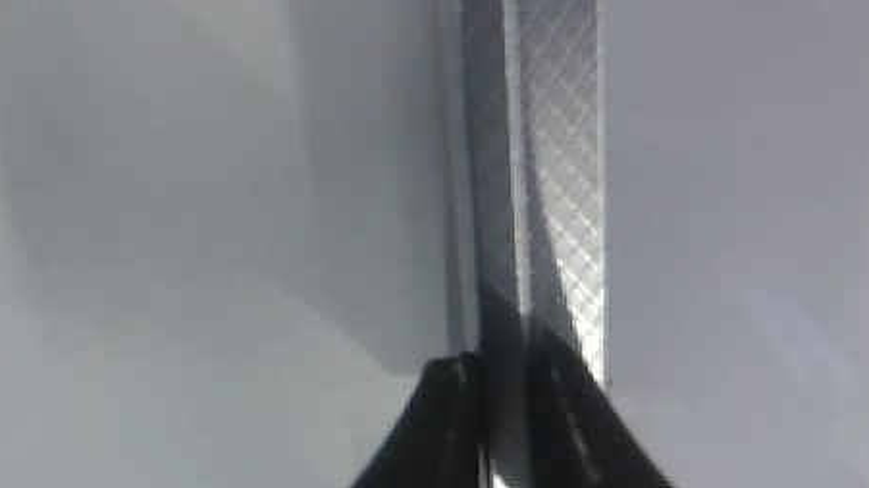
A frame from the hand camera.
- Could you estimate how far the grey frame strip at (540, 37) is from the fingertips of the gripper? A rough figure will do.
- 2 inches.
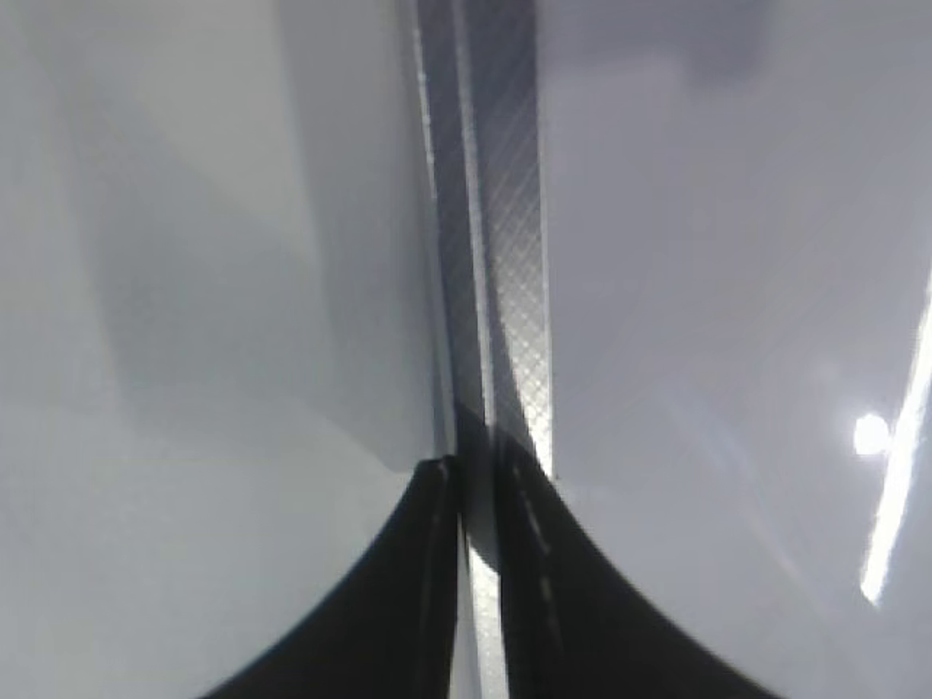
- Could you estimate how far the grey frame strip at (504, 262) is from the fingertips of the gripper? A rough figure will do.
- 2 inches.
